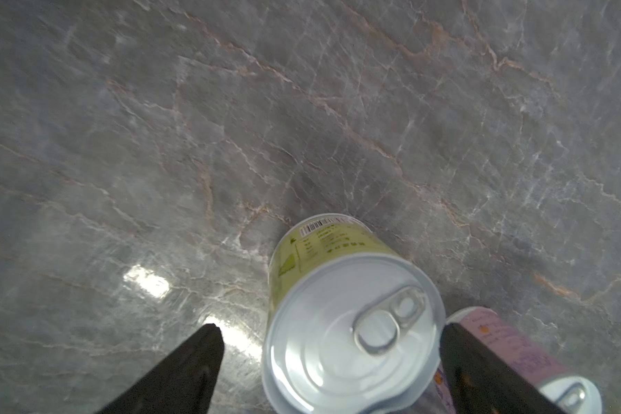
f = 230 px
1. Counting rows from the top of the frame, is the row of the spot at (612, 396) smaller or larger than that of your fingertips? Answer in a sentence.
The row number is larger for the spot at (612, 396).
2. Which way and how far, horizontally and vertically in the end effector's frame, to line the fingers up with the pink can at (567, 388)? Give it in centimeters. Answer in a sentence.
The gripper should go 13.2 cm to the right and 5.5 cm down.
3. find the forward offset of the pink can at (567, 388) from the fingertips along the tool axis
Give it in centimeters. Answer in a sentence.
Depth-wise, along the approach, the pink can at (567, 388) lies in front of the fingers by 0.8 cm.
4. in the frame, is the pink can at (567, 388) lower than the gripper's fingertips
Yes.
